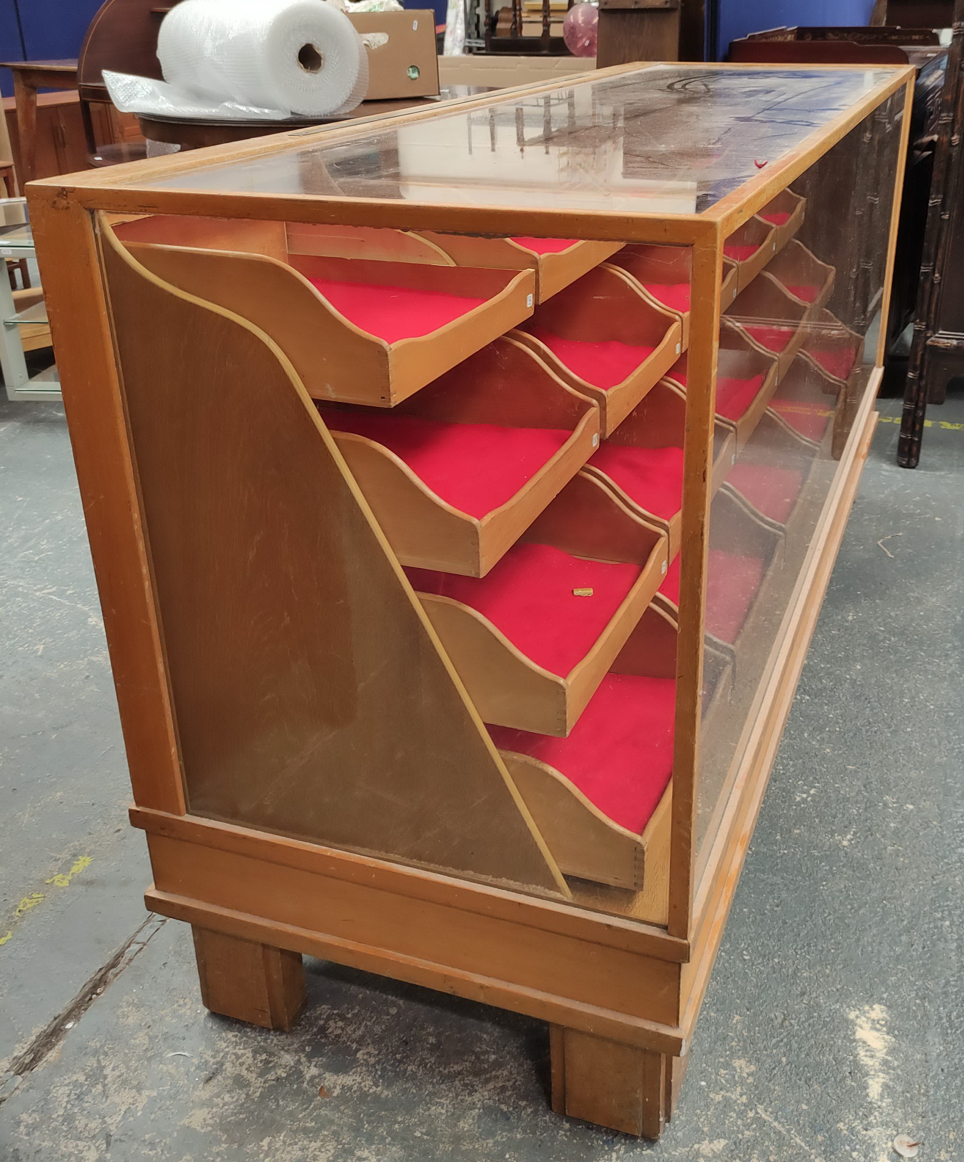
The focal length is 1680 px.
Depth to the cardboard box @ <508, 69>, please.
Options: 2.13 metres | 4.61 metres | 10.00 metres
-> 4.61 metres
